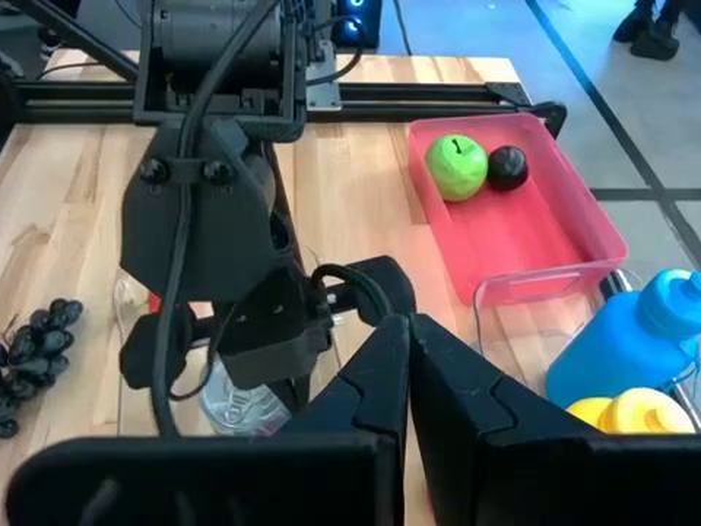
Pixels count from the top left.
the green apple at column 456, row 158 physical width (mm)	69
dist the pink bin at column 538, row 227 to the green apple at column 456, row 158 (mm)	142
